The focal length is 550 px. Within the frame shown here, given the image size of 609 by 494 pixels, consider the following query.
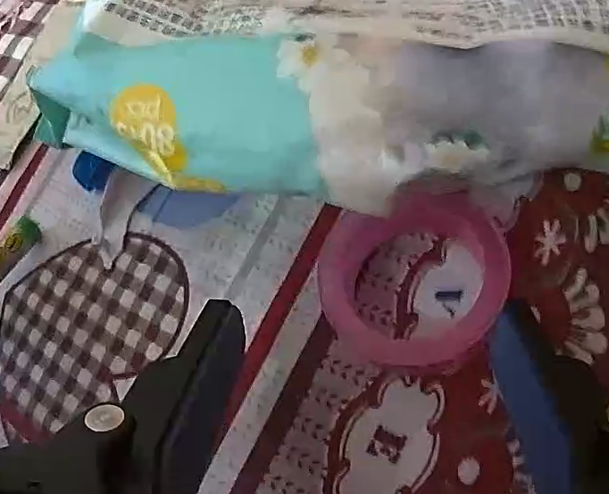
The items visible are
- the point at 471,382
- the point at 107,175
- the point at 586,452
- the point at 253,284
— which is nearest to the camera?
the point at 586,452

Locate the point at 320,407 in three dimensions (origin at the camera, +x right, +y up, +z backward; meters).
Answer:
(0.003, -0.038, -0.125)

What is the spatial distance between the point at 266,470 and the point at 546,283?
79 mm

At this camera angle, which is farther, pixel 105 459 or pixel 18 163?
pixel 18 163

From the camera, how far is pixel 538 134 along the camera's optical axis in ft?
0.283

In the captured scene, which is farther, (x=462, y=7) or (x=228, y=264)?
(x=228, y=264)

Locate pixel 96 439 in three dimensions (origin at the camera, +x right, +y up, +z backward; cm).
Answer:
(-3.2, -3.0, -7.6)

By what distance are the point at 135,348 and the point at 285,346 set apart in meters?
0.043

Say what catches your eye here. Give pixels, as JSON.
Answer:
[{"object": "pink tape ring", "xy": [416, 277]}]

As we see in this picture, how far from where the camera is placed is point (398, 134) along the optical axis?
91 mm

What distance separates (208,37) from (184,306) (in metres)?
0.071

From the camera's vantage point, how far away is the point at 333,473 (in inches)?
4.64

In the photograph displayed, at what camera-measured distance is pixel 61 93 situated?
122 mm

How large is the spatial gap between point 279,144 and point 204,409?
49 mm

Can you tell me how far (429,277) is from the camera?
130mm

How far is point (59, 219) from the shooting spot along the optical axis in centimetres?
17.1

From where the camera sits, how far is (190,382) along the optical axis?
91mm

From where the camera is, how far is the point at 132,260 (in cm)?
15.6
